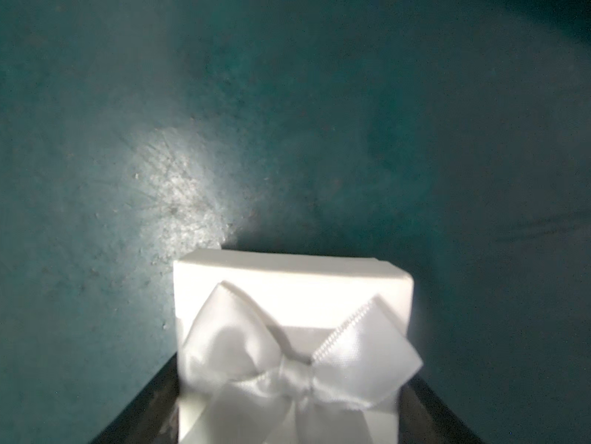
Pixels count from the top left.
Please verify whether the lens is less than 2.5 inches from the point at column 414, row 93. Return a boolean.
false
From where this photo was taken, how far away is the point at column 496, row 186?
It's about 4.2 inches away.
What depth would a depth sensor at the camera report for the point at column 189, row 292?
I'd estimate 2.9 inches.
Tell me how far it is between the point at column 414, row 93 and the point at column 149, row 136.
~4.6 inches
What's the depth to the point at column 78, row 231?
About 4.5 inches.
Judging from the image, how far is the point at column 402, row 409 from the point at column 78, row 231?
roughly 6.0 inches
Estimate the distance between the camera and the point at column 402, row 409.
The depth is 3.1 inches.
